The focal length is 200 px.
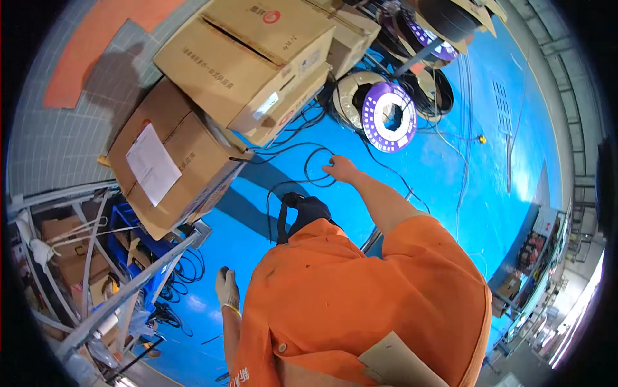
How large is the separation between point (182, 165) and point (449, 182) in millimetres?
1806

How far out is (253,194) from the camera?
4.046 feet

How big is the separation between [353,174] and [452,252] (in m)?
0.358

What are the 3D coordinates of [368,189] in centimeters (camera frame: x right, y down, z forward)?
(14.4, 0.0, 46.5)

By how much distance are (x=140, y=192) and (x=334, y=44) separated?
1143 millimetres

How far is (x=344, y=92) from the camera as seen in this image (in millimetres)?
1127

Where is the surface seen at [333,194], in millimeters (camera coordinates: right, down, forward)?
(165, 33, 1295)

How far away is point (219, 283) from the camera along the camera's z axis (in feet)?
1.638

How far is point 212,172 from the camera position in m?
0.661

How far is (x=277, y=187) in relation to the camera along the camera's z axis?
123.3 centimetres

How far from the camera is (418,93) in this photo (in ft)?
3.813

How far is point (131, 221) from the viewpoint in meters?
0.743

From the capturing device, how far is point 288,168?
48.19 inches

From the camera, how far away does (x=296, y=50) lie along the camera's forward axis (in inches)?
20.72

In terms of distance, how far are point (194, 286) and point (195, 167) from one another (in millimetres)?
1137

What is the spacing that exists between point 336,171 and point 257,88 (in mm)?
354

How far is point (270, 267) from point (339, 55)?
1.021 m

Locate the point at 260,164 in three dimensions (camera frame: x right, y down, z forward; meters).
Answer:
(-0.303, -0.155, 1.206)
